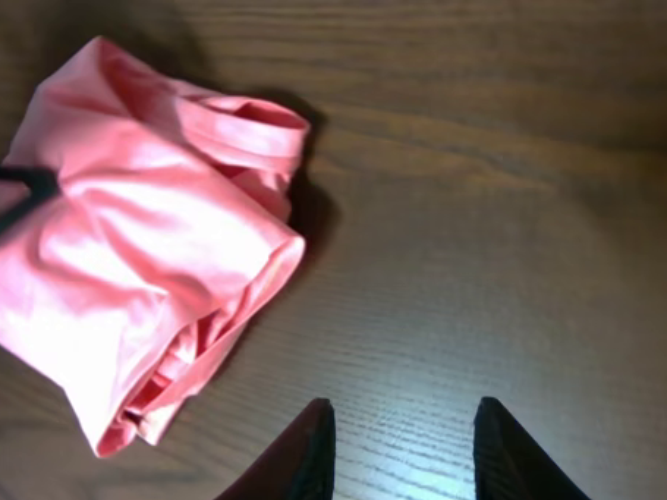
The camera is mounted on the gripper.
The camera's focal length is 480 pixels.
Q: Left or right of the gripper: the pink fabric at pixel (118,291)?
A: left
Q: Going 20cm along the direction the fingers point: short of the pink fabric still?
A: nope
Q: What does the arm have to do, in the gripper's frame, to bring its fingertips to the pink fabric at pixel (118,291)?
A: left 15.1cm / down 4.5cm / forward 14.6cm
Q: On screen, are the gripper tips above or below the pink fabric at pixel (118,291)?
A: below
